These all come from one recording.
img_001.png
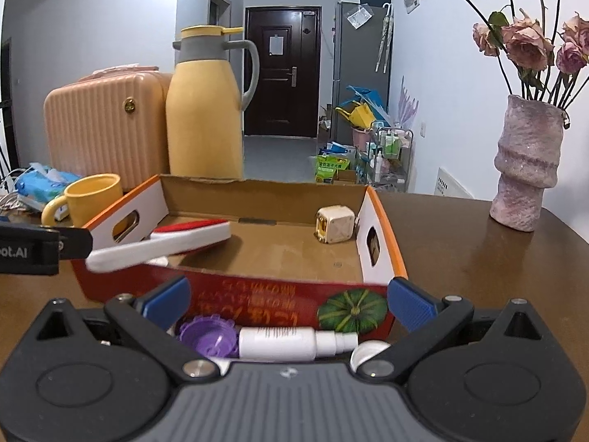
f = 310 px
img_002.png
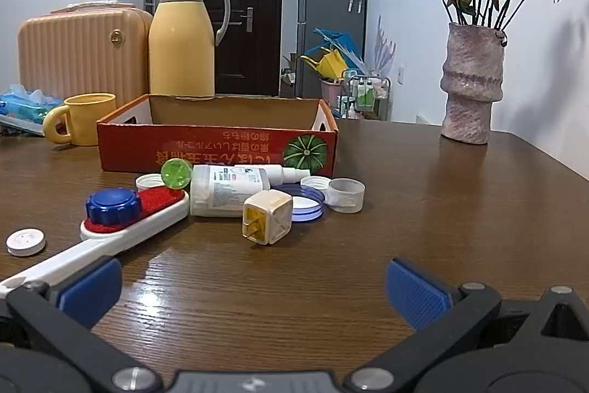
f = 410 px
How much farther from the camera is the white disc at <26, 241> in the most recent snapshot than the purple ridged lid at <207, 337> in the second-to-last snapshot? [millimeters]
110 mm
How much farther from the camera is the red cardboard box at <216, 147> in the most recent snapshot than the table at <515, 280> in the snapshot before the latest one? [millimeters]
204 mm
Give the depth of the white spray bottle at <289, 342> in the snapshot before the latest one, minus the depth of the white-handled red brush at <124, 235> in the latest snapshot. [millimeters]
-124 mm
